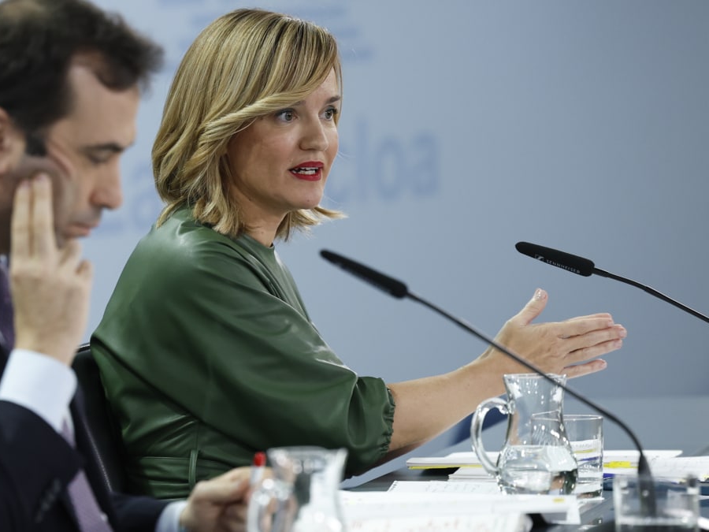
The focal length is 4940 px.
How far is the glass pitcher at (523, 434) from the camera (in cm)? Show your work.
Edges: (523, 374), (524, 493)
Physical size ≈ 14.3 cm
Size in the image = sqrt((524 - 523)^2 + (493 - 374)^2) = 119 px
Distance = focal length * physical size / size in the image = 4940 * 14.3 / 119 = 593.6 cm
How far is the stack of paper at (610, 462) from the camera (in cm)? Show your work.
Edges: (406, 461), (679, 457)
Physical size ≈ 34.1 cm
Size in the image = sqrt((679 - 406)^2 + (461 - 457)^2) = 273 px
Distance = focal length * physical size / size in the image = 4940 * 34.1 / 273 = 617.0 cm
